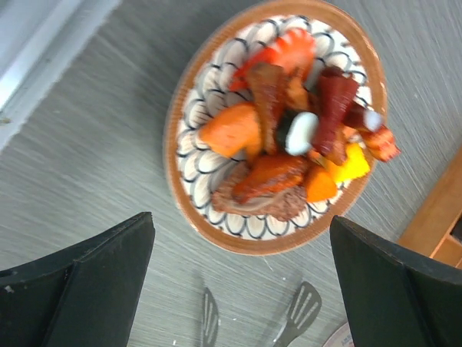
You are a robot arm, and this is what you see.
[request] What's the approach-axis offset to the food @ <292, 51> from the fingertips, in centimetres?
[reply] Around 13.6cm
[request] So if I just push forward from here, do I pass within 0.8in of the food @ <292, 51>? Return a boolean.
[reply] False
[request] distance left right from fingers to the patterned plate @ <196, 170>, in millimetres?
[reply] Left: 36mm
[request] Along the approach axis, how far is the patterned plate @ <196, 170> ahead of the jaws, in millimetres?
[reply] Around 75mm
